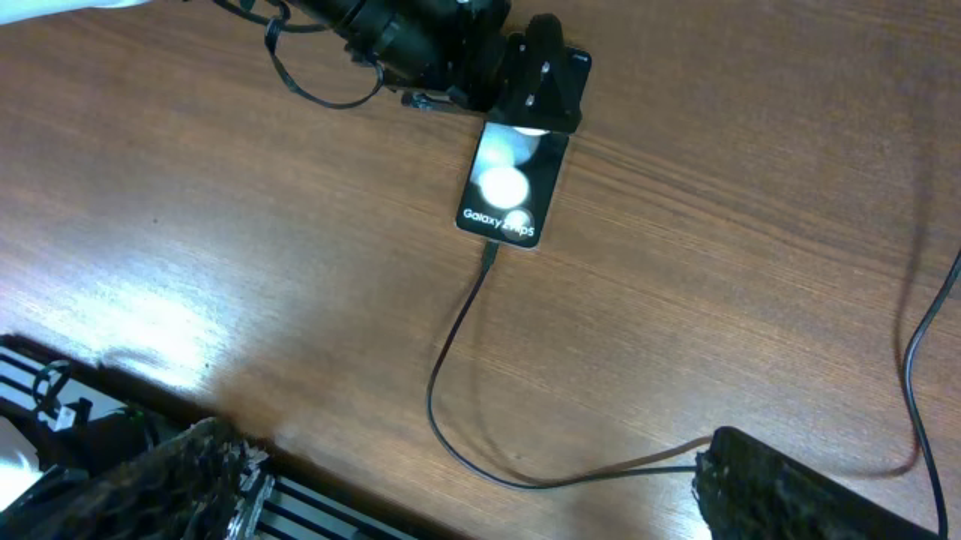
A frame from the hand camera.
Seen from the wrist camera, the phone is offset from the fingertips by 3 centimetres to the right.
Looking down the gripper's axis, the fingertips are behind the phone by 34 centimetres.
